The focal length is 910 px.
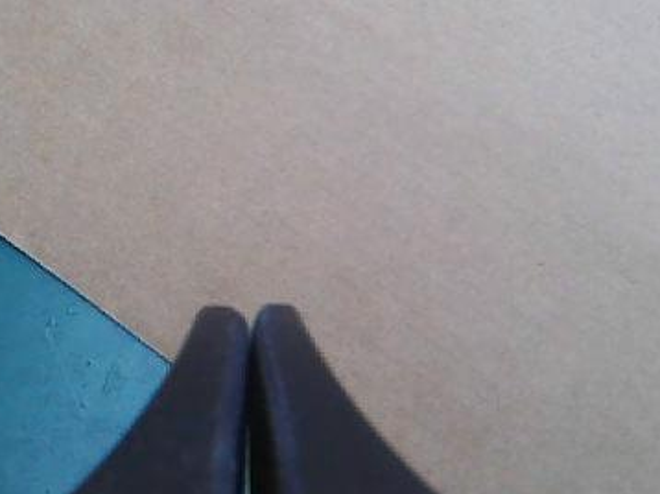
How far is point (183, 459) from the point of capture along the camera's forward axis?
0.084m

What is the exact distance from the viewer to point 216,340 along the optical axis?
10.8 cm

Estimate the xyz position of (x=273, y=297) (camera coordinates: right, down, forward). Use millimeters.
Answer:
(-15, 14, 252)

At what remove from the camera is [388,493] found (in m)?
0.081

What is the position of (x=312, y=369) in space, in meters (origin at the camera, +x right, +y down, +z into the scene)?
(-0.002, 0.013, 0.104)

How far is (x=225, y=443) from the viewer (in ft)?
0.290

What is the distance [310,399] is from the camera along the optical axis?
0.316 feet

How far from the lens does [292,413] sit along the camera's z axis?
93 mm

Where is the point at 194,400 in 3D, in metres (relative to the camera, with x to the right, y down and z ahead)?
(-0.014, 0.016, 0.094)

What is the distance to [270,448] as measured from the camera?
92 millimetres

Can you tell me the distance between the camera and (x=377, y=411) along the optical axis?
24.9 centimetres

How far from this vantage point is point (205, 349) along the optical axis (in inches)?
4.16
